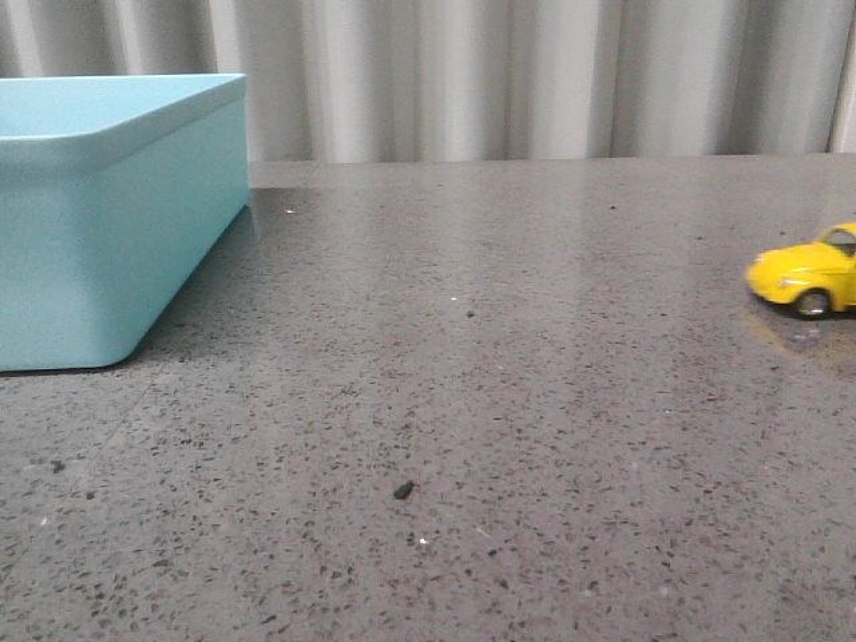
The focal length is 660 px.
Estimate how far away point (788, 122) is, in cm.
71.1
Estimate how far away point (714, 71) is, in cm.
69.3
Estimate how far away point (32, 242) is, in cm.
25.8
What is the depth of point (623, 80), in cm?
76.9
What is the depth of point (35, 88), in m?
0.524
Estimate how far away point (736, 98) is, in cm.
78.6
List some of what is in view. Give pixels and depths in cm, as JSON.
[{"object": "grey pleated curtain", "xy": [328, 79], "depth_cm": 71.7}]
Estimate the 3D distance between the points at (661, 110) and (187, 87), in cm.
50.4
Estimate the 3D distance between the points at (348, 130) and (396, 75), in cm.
9.5
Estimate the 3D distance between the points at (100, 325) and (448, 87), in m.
0.520
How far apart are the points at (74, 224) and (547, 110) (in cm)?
58.1
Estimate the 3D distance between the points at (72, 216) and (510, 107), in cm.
61.8
